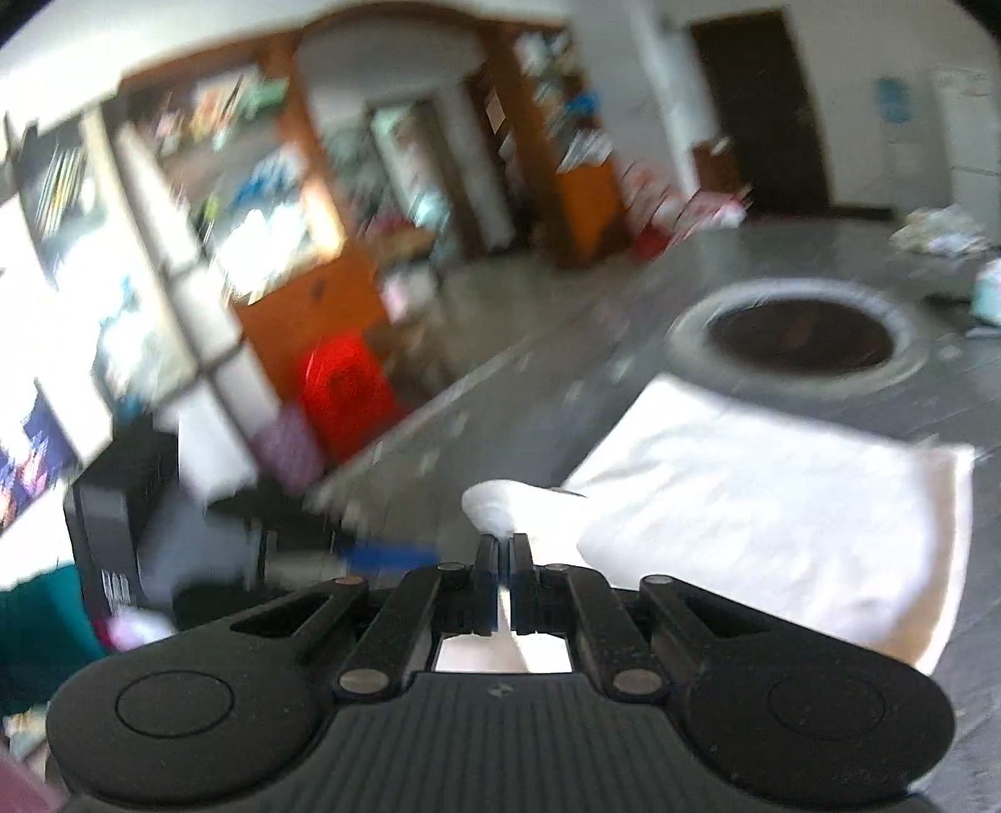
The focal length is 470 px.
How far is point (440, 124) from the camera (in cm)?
416.3
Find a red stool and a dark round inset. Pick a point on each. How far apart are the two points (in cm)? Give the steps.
Red stool: at (349, 402), depth ≈ 189.7 cm
Dark round inset: at (794, 337), depth ≈ 43.2 cm
Difference in the image plane ≈ 96.0 cm
Depth difference = 189.7 − 43.2 = 146.5 cm
Distance = √(difference in the image plane² + depth difference²) = √(96.0² + 146.5²) = 175.2 cm
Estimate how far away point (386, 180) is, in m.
4.04
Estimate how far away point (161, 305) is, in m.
1.29
